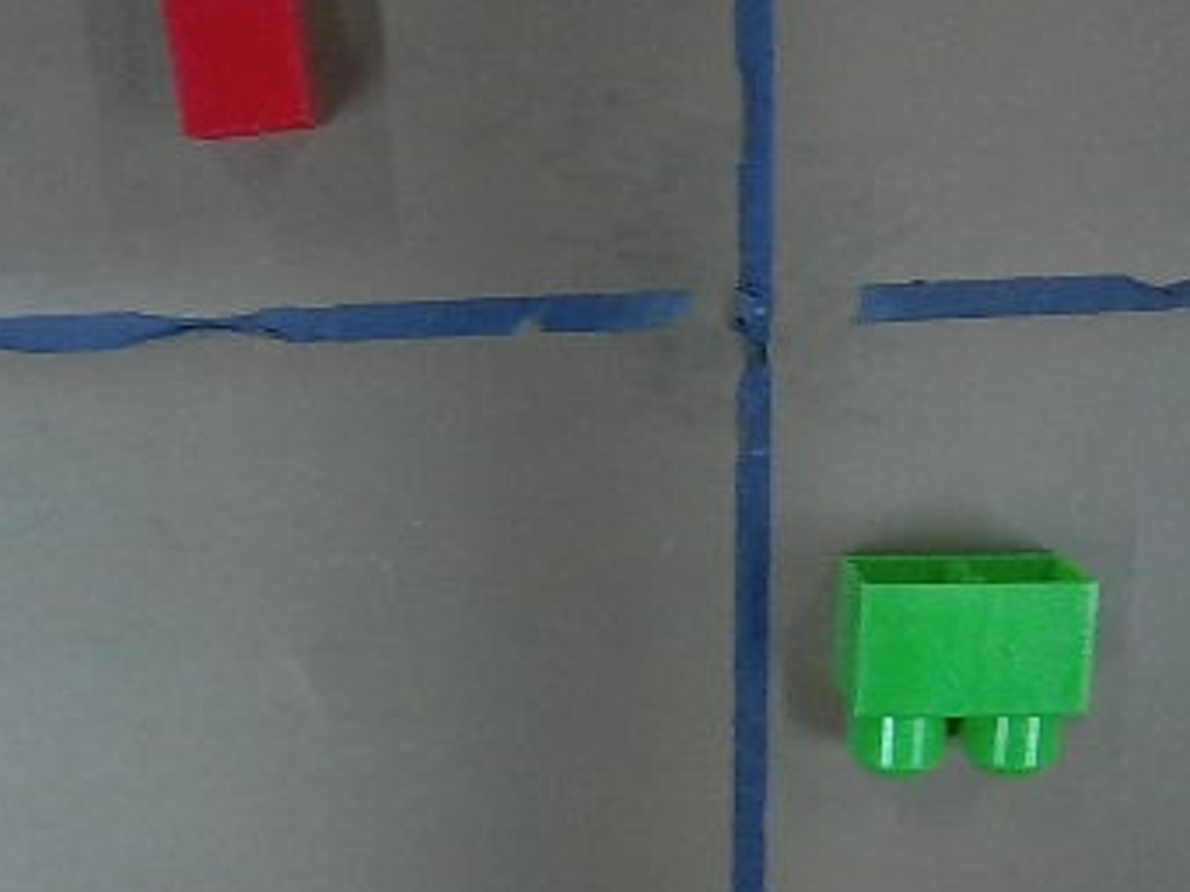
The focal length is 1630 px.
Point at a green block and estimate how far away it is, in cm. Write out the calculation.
Pixel: (953, 645)
Edge pixels: (838, 662), (1090, 662)
Span in pixels = 1090 − 838 = 252 px
Real span ≈ 6.6 cm
Distance = focal length × real span ÷ span in pixels = 1630 × 6.6 ÷ 252 = 42.7 cm
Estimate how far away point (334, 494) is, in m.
0.448
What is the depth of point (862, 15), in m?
0.421
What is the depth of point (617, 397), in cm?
44.3
